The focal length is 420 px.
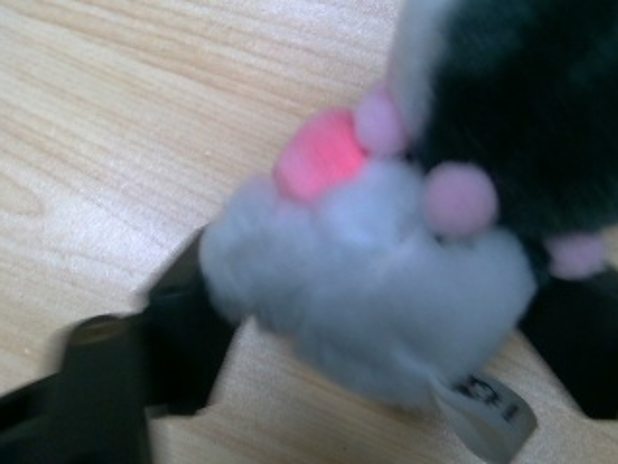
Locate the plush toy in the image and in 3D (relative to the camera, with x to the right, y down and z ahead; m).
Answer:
(387,252), at (0.011, 0.003, 0.059)

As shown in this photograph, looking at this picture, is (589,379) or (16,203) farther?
(16,203)

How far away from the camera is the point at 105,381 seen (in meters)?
0.056

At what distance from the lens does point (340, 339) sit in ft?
0.209

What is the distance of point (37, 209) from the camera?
0.122m

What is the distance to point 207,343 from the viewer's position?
0.247ft

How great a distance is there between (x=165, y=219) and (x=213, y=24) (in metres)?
0.052

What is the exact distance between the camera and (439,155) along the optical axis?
5.6 cm

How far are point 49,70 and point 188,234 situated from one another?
5.8 centimetres

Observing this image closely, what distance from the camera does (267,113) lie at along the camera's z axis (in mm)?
109

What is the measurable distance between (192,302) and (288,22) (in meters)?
0.075

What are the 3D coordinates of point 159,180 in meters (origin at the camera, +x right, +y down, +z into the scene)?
(-0.040, -0.014, 0.116)

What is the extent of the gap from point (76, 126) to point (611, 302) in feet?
0.426

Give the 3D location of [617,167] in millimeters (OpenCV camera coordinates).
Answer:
(37, -8, 47)

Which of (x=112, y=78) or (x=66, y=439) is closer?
(x=66, y=439)

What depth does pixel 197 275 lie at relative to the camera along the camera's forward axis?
73 mm

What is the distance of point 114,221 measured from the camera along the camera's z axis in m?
0.118
